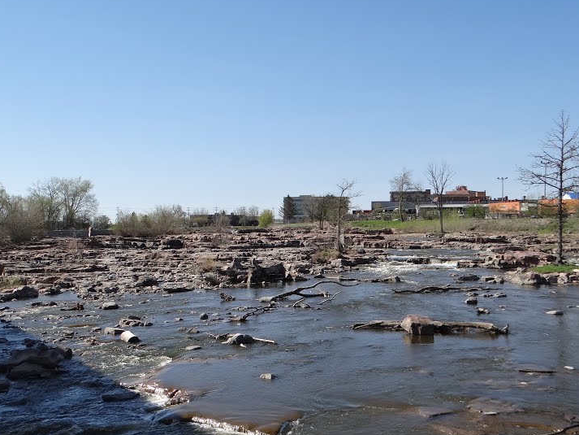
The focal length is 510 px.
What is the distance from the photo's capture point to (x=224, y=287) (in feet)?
70.7

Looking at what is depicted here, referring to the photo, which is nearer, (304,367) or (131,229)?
(304,367)

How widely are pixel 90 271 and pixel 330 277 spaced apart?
1275cm

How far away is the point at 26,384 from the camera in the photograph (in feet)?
28.7

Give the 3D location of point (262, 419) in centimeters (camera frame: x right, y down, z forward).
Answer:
(-35, 269, 670)

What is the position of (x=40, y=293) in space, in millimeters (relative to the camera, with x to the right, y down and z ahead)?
(-9498, 2958, 20215)

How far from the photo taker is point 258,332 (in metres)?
12.5

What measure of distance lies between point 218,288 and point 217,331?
882cm

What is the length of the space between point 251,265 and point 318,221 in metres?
51.6

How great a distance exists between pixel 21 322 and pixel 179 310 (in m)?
4.21

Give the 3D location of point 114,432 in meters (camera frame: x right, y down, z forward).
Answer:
(-2.21, 2.73, 6.55)

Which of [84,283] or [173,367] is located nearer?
[173,367]

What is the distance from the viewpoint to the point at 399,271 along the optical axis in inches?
1024

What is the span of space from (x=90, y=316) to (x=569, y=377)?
12.4 metres

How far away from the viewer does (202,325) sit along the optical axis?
13.3m

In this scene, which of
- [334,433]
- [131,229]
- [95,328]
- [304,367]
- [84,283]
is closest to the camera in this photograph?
[334,433]

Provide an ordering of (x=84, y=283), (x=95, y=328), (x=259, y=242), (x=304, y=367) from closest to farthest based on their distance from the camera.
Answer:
(x=304, y=367) → (x=95, y=328) → (x=84, y=283) → (x=259, y=242)

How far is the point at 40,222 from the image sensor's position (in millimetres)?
56760

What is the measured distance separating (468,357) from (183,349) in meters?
5.83

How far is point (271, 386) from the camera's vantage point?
8141mm

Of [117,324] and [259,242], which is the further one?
[259,242]

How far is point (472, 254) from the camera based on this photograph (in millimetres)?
34090

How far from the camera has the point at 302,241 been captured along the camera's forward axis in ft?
149
